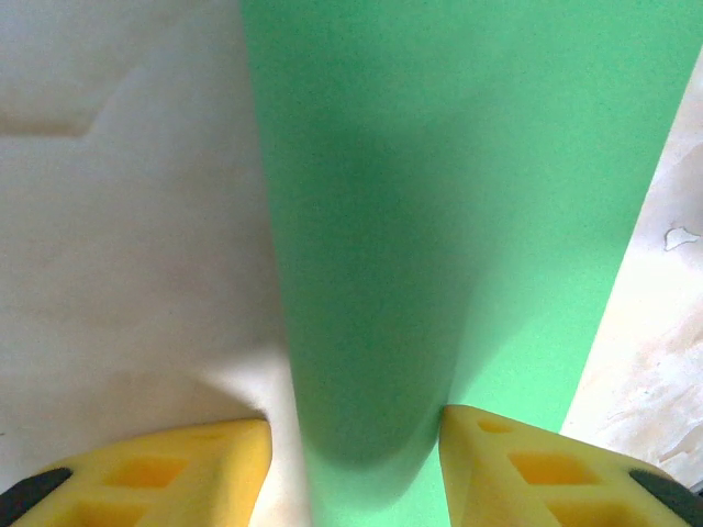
distance, fingertips to the green sheet at (x=462, y=150)	6 centimetres
